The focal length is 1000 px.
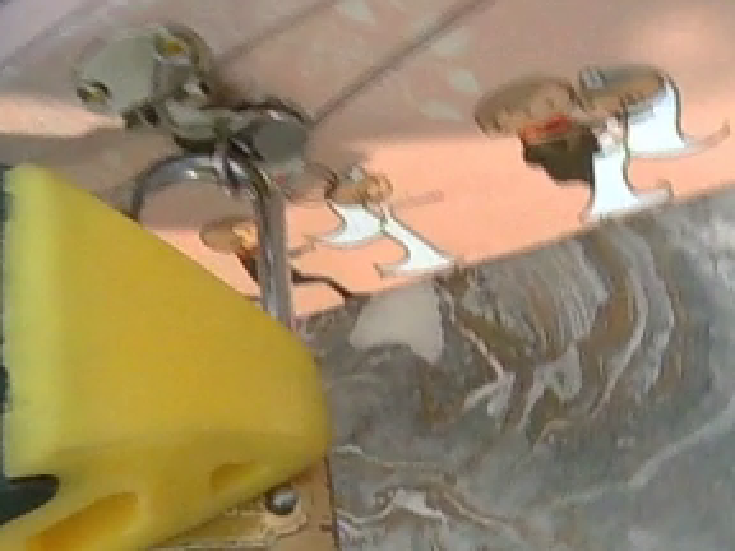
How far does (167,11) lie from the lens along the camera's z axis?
0.127 meters

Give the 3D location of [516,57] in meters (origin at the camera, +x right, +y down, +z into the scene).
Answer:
(0.019, -0.028, 0.135)

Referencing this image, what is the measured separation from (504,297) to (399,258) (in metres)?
0.020

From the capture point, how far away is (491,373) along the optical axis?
0.174m

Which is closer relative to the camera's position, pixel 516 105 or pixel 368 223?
pixel 516 105

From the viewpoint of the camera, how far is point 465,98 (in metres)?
0.141

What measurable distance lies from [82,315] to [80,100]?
0.065 metres

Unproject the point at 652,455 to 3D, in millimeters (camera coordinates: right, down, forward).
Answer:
(41, 27, 152)

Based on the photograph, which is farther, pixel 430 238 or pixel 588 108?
pixel 430 238

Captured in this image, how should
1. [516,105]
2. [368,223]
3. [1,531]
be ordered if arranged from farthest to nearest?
[368,223] → [516,105] → [1,531]

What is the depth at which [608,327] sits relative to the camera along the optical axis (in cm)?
16.5

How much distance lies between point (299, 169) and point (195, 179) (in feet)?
0.054

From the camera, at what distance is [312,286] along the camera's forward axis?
0.633ft

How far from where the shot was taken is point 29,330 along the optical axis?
0.083 m

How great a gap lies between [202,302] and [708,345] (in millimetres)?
86

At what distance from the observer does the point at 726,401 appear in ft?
0.490

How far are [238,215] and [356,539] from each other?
6.1 cm

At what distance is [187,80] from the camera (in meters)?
0.136

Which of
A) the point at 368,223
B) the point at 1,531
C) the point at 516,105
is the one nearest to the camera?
the point at 1,531

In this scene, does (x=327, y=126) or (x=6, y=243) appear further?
(x=327, y=126)

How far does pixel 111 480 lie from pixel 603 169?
99 mm

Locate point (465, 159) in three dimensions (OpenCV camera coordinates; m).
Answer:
(0.014, -0.017, 0.154)

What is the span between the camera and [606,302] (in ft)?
0.550
